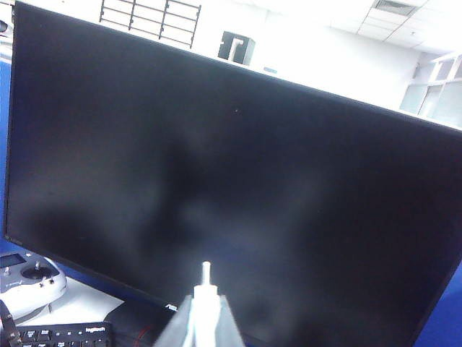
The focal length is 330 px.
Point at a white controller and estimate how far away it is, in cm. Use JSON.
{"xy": [32, 282], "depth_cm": 57.0}
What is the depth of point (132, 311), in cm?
63.3
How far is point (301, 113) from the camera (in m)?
0.369
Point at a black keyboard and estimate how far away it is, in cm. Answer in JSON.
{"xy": [82, 334], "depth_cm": 52.8}
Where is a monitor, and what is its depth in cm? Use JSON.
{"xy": [161, 158], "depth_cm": 42.7}
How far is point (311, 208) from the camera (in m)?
0.395
